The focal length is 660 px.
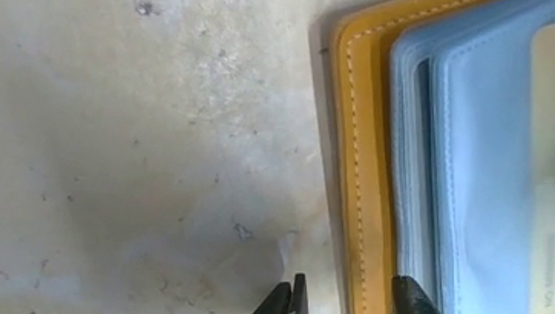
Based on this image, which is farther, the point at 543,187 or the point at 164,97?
the point at 543,187

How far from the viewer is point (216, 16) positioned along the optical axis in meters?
0.12

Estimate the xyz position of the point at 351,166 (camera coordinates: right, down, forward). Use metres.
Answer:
(0.016, 0.002, 0.140)

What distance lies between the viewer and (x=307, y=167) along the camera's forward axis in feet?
0.46

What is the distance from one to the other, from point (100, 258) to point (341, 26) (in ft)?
0.21

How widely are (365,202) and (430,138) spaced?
0.065ft

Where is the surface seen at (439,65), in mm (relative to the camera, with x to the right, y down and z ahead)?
(32, -18, 129)

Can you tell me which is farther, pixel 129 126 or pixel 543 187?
pixel 543 187

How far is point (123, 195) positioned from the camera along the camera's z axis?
0.12 m

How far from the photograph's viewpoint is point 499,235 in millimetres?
150

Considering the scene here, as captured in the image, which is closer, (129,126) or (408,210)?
(129,126)

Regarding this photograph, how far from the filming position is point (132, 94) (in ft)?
0.39

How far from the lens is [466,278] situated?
0.15 m

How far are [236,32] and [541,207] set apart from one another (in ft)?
0.28

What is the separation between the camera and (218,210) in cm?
13.4

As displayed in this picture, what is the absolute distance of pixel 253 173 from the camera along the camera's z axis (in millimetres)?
135

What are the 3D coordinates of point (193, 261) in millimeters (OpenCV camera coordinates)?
(-17, 21, 136)

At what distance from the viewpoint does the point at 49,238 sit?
120mm

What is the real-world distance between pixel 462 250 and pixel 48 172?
0.290 feet

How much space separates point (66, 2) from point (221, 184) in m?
0.04

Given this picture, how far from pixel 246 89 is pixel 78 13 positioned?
33 mm
